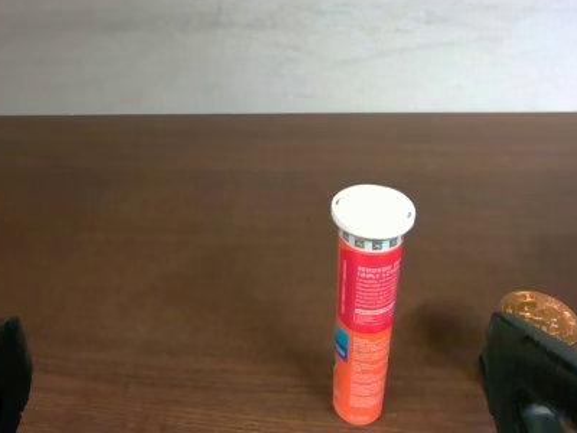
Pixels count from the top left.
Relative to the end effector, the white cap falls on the right.
